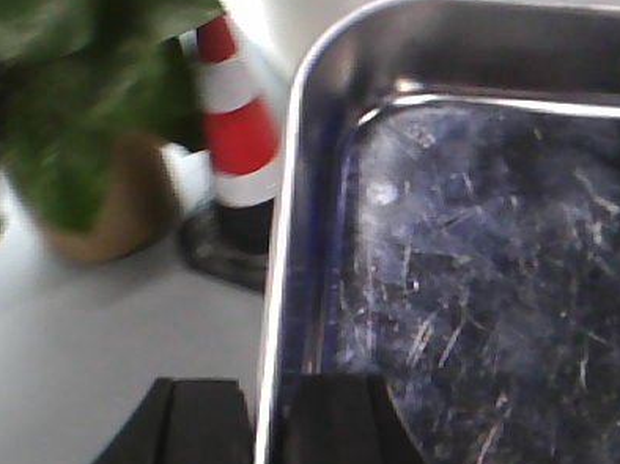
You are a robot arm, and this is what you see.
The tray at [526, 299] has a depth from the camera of 16cm.
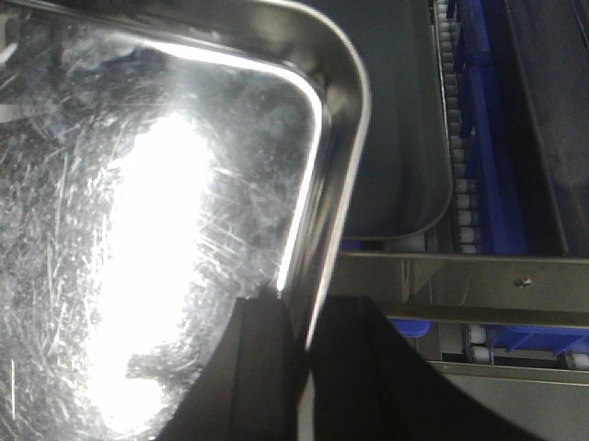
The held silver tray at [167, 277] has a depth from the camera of 14cm.
